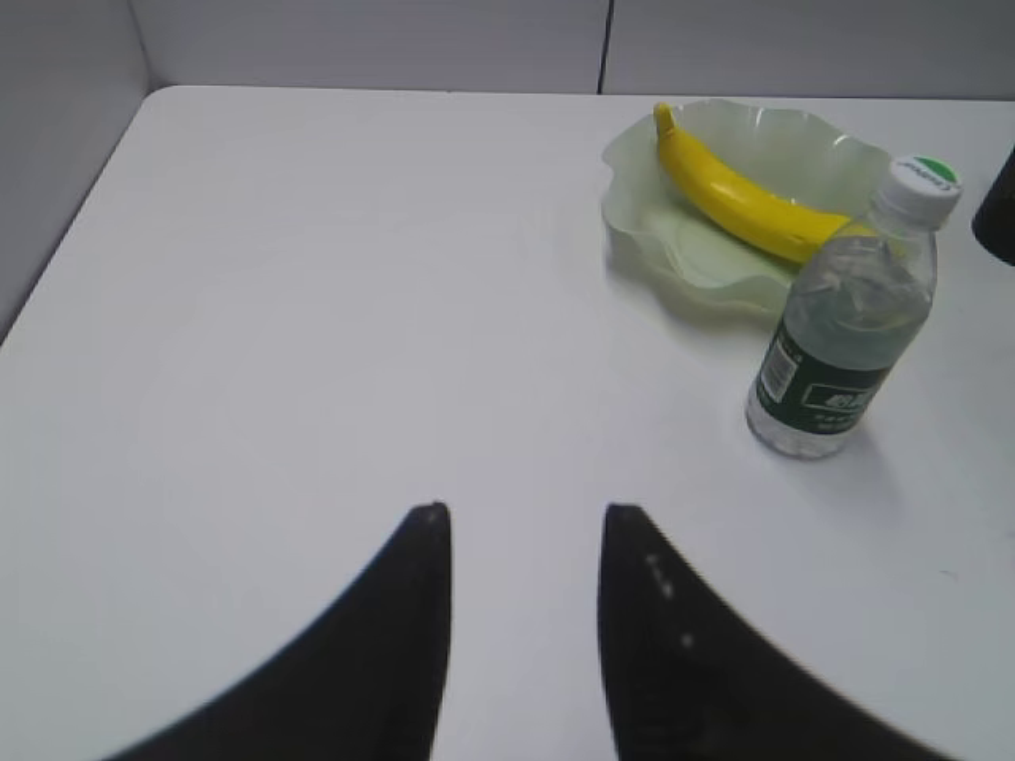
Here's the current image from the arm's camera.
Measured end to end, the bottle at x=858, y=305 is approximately 165 millimetres.
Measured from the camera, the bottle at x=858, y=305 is 356 millimetres away.
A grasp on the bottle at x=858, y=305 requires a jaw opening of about 59 millimetres.
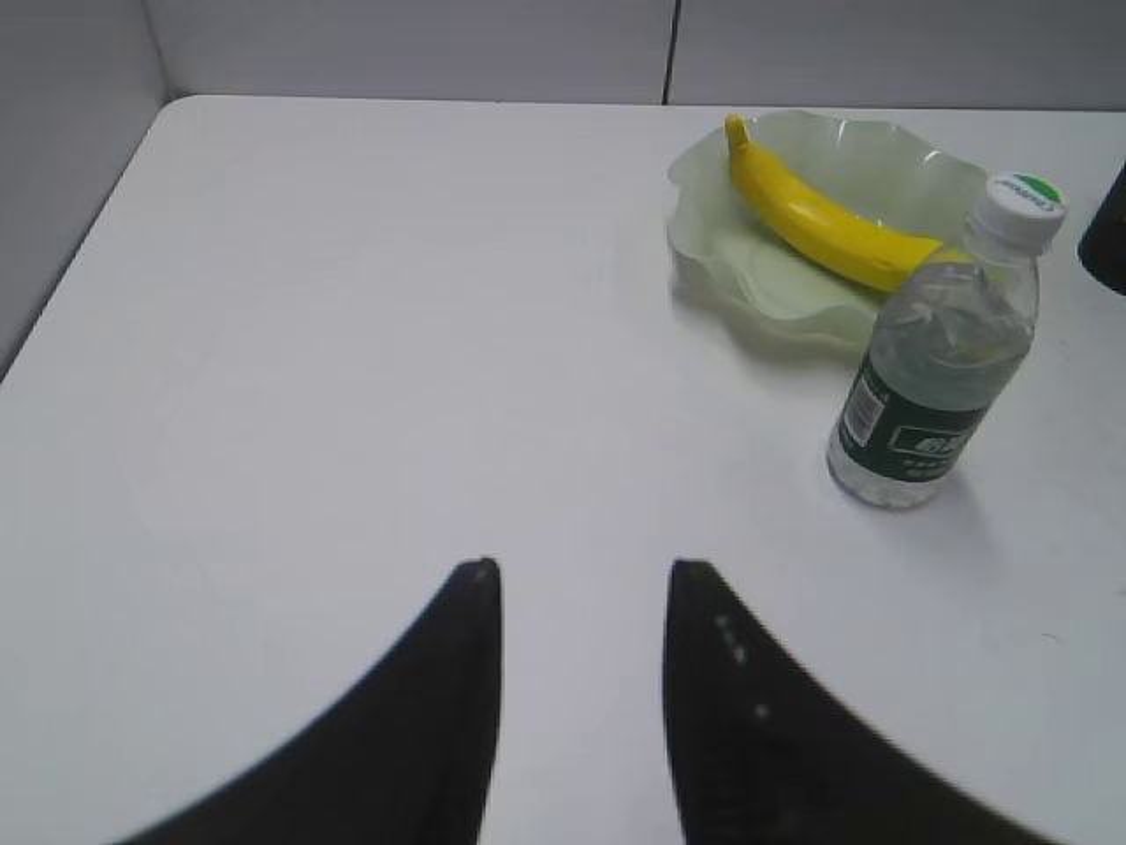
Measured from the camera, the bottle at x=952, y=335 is 355 millimetres away.
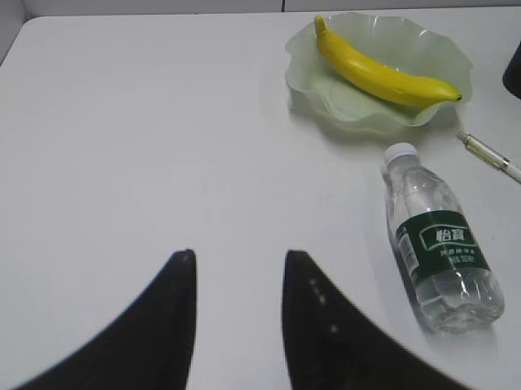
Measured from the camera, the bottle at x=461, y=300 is 320 millimetres away.
